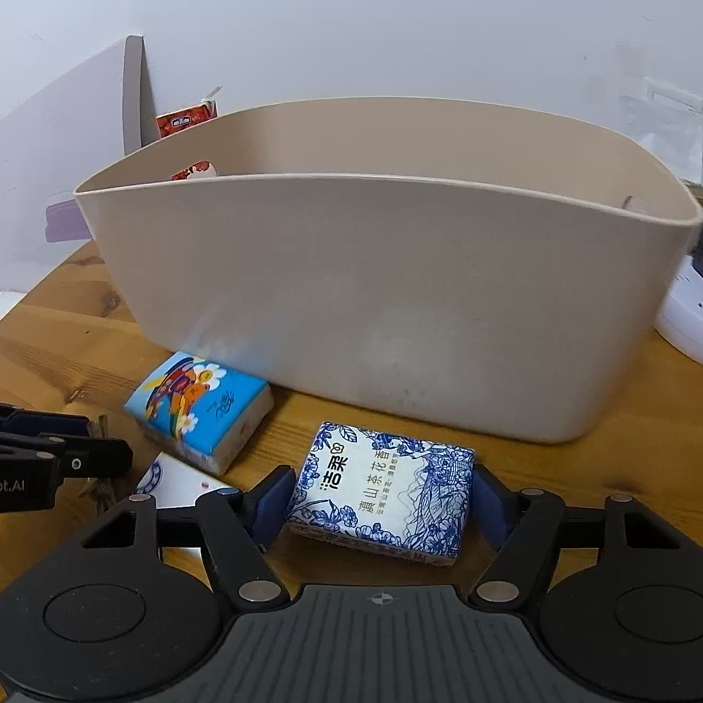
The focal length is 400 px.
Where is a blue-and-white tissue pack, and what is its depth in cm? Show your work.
Location: (383, 495)
Opposite edges: (297, 475), (469, 510)
Apparent size = √((469 − 297)² + (510 − 475)²) = 176 px
Physical size ≈ 5.6 cm
Depth = focal length × physical size ÷ apparent size = 400 × 5.6 ÷ 176 = 12.7 cm
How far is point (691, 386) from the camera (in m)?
0.194
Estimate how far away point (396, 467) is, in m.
0.128
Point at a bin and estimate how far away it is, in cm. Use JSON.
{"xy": [385, 303], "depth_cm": 12.6}
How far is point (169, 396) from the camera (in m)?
0.174
